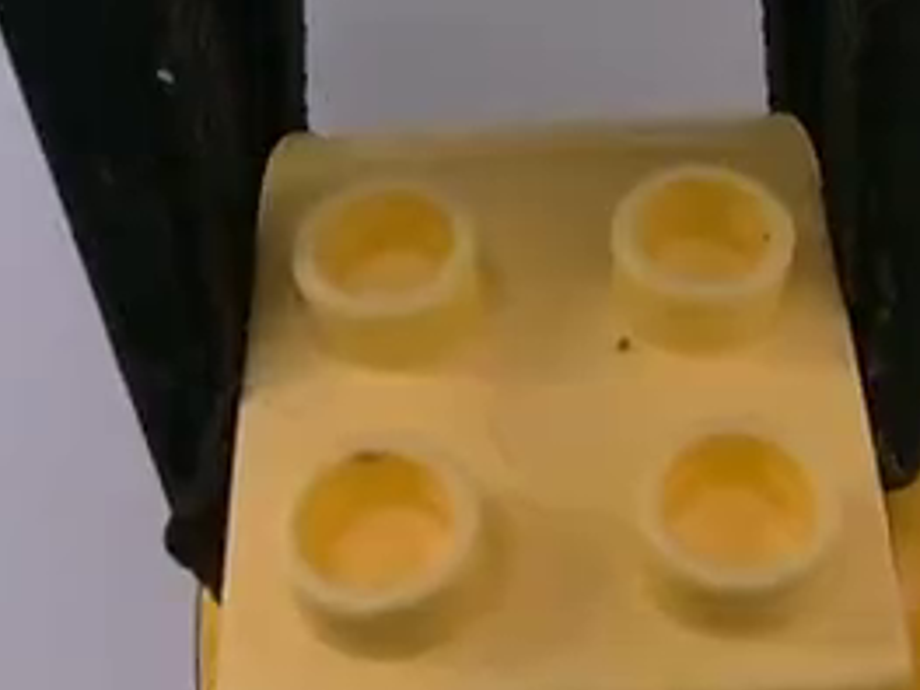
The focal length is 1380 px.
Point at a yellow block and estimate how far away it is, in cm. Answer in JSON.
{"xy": [561, 586], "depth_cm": 6.5}
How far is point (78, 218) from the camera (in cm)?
6.6
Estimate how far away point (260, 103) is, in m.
0.082
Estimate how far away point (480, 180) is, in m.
0.077
